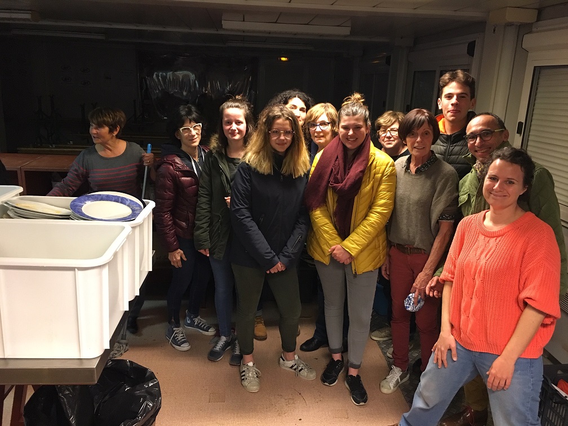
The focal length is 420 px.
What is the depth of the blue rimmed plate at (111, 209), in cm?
147.8
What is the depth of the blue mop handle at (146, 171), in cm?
229.0
